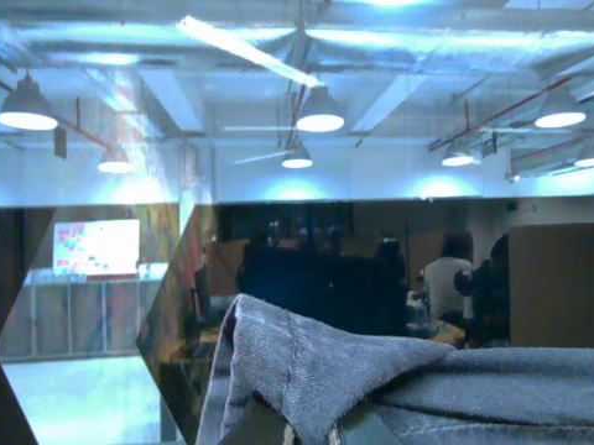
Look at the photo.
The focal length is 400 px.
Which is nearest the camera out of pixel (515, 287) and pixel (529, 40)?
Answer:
pixel (529, 40)
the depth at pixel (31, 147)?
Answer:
about 60.6 cm
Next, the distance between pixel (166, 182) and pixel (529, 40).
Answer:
about 51.6 cm
